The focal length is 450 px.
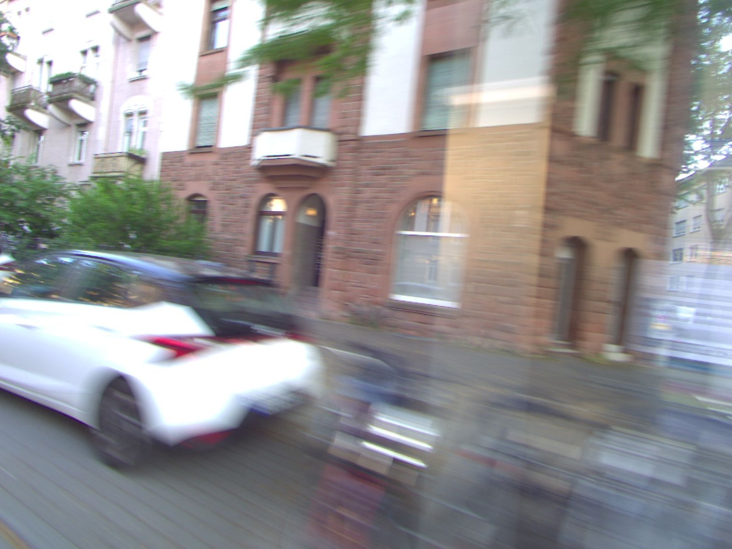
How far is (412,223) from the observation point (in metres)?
13.1

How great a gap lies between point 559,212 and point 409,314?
4457mm

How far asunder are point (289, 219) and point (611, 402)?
10.4 m

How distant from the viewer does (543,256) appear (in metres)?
10.8

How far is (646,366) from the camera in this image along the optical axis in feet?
40.2

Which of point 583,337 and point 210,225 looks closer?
point 583,337

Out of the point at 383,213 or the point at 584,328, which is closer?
the point at 584,328

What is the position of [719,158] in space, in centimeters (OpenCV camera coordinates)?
(110, -35, 140)

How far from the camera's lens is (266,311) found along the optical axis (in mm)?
3834

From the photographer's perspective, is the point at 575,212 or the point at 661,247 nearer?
the point at 575,212

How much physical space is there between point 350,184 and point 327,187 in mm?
801

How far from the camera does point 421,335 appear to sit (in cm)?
1187

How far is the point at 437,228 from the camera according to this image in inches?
501

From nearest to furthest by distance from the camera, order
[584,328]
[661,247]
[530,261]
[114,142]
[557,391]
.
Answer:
[557,391] < [530,261] < [584,328] < [661,247] < [114,142]

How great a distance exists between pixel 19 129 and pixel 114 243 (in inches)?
574

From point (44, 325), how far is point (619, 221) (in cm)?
1238

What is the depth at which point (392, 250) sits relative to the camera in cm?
1260

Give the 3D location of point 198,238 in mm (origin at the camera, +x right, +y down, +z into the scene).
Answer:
(-5840, -1197, 15897)

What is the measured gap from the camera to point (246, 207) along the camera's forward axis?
15.5 m

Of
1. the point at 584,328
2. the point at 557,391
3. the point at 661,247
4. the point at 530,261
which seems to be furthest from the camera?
the point at 661,247

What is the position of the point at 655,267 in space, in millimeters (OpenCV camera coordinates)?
(7966, -177, 12342)

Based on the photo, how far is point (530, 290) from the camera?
10431 millimetres

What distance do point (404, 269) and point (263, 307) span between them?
8498mm
